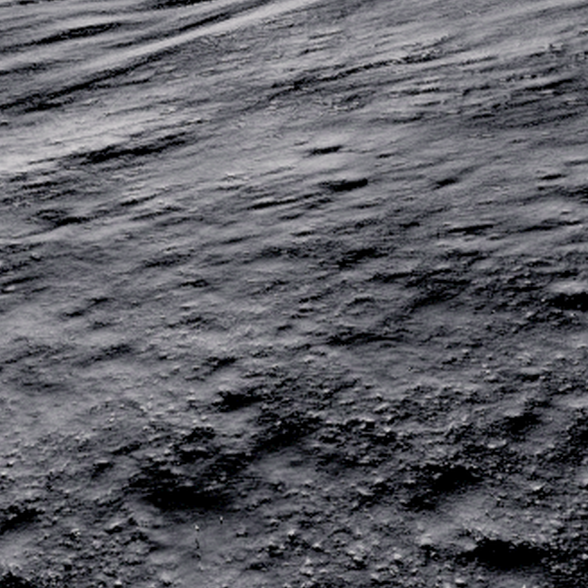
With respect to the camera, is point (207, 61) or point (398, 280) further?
point (207, 61)

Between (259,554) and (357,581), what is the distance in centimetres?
117

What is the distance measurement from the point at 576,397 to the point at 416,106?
522 inches

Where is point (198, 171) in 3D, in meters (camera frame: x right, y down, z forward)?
(-3.28, -4.06, 19.08)

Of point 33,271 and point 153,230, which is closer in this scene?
point 33,271

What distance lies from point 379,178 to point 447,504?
9894 millimetres

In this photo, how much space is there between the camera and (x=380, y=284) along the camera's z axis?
11.4 m

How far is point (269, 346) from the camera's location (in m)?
10.2

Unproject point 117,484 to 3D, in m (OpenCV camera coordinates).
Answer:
(-2.55, 2.76, 7.82)

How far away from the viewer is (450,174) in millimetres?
14795

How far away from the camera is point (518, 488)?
7.34 meters

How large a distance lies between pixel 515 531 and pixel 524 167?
9586 millimetres

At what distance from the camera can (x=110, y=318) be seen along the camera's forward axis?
11.7 meters

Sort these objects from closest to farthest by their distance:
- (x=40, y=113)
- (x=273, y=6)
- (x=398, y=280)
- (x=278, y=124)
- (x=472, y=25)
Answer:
(x=398, y=280), (x=278, y=124), (x=472, y=25), (x=40, y=113), (x=273, y=6)

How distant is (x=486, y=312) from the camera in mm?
10219

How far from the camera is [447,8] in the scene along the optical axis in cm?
3226

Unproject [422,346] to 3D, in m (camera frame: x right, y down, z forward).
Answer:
(1.96, 0.87, 9.72)

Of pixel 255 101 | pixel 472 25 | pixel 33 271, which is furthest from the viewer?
pixel 472 25

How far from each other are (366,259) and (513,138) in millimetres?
6115

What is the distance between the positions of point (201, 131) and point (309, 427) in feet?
57.0

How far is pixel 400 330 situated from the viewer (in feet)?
33.3

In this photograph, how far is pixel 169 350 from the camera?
34.2 ft

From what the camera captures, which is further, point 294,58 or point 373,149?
point 294,58
